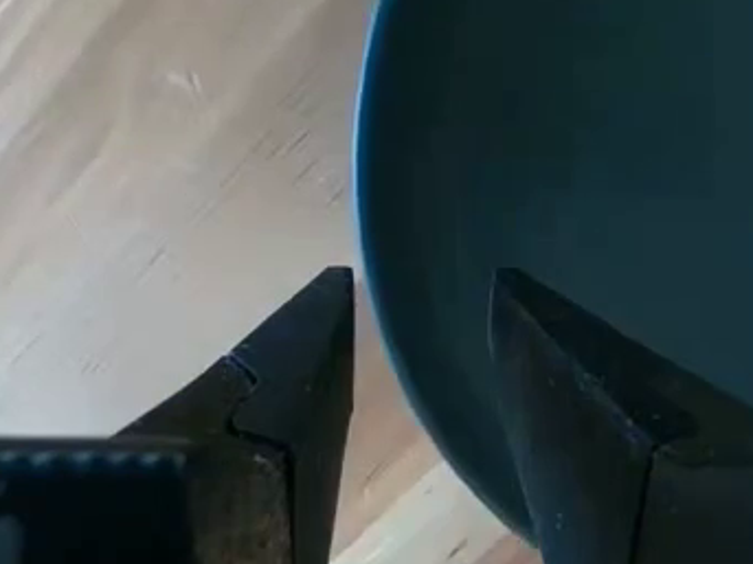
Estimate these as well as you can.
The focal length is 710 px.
Question: Where does the dark plate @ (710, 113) sit, left or right, with respect to the gripper?
Answer: right

Question: How far does the arm still need to advance before the fingertips are even with the dark plate, in centimeters? Roughly is fine. Digits only.
Answer: 4

Question: Up or down from the gripper's aim in the wrist cam: how far to the dark plate, in centimeters? Roughly is fine.
Answer: up: 2

